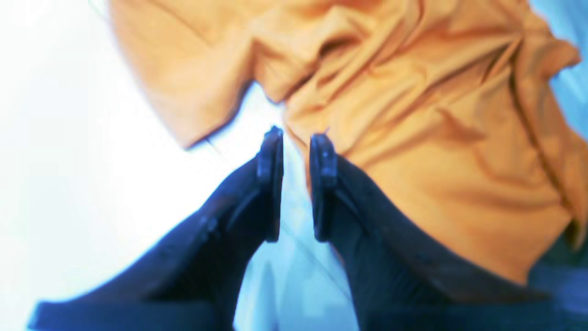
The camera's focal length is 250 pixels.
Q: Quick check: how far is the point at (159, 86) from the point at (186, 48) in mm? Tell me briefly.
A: 36 millimetres
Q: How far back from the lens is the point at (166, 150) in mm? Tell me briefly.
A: Approximately 179 millimetres.
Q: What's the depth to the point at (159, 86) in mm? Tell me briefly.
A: The point at (159, 86) sits about 179 millimetres away.
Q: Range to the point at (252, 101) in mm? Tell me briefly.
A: 195 millimetres or so.
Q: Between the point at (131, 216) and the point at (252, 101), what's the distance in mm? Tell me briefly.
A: ~119 millimetres
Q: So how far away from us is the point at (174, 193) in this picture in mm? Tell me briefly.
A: Depth: 178 millimetres.
